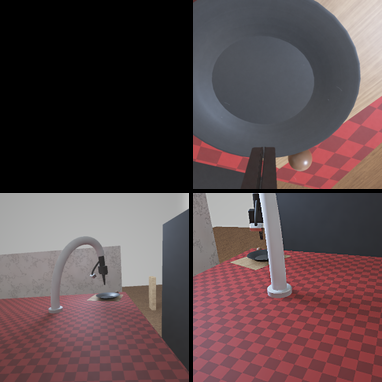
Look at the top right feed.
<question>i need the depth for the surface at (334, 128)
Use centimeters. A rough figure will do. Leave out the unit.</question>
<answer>21</answer>
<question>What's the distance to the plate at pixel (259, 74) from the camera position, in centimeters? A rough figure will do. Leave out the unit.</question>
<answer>19</answer>
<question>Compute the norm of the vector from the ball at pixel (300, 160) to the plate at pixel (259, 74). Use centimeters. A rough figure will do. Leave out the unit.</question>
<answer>13</answer>
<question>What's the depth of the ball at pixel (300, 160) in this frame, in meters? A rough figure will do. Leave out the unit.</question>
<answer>0.23</answer>
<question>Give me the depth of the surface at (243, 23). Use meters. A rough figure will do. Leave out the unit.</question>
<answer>0.15</answer>
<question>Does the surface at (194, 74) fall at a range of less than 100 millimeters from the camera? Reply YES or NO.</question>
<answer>NO</answer>
